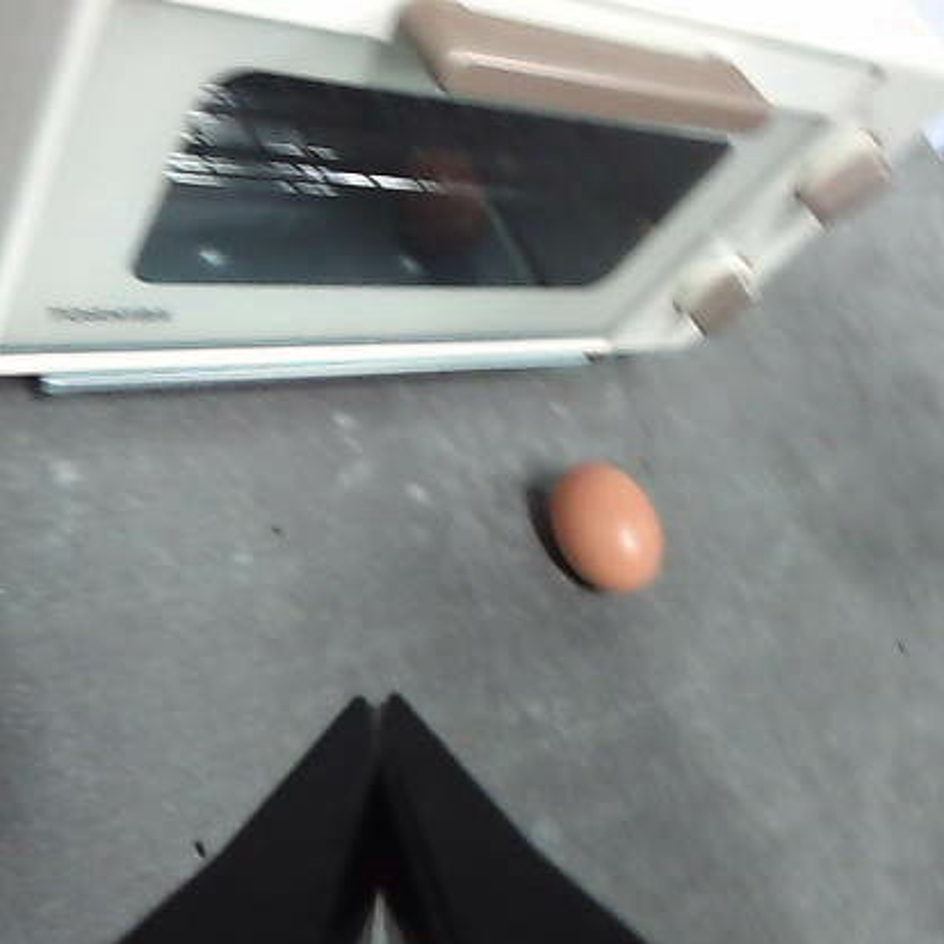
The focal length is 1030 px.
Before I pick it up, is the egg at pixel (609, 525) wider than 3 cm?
yes
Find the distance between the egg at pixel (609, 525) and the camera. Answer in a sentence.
Judging by eye, the egg at pixel (609, 525) is 44.1 cm from the camera.
